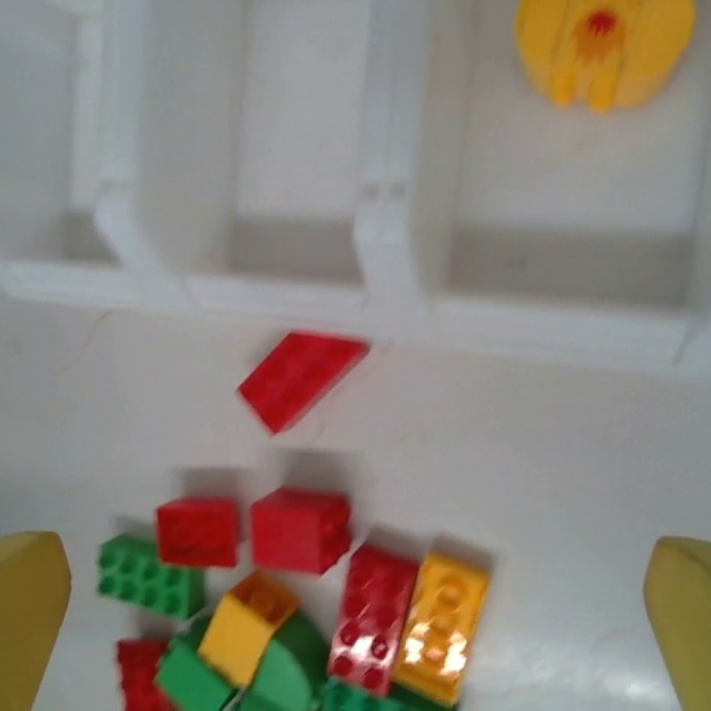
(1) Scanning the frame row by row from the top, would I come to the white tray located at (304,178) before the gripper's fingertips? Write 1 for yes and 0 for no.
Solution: 1
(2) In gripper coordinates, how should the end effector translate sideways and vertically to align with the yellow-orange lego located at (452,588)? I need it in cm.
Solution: 4.5 centimeters to the right, then 14.7 centimeters down
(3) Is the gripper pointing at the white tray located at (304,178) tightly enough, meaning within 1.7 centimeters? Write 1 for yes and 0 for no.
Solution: 0
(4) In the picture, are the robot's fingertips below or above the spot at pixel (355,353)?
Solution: Below
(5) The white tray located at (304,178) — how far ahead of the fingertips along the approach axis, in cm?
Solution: Approximately 23.7 centimeters
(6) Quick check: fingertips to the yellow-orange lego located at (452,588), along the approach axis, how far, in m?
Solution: Approximately 0.125 meters
